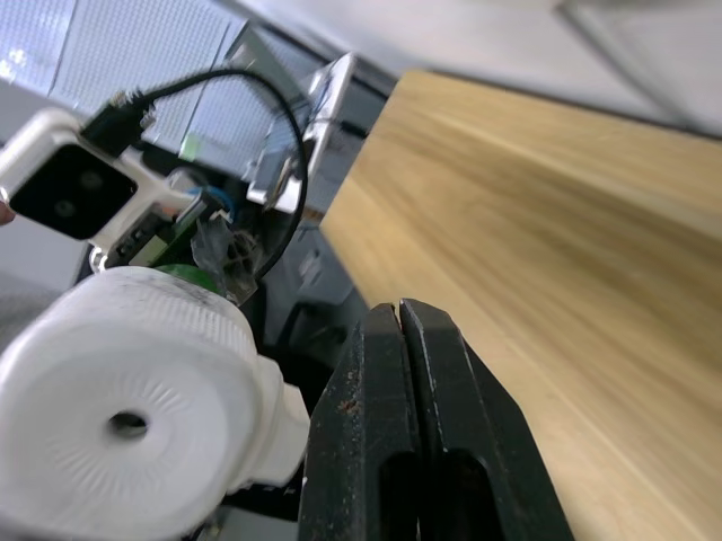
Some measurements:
From the lens, the spot at pixel (x=311, y=158) is about 40 in away.
From the lens, the spot at pixel (x=681, y=321) is about 11 in away.
From the lens, the spot at pixel (x=592, y=344) is about 12 in away.
From the lens, the spot at pixel (x=419, y=240) is about 20 in away.
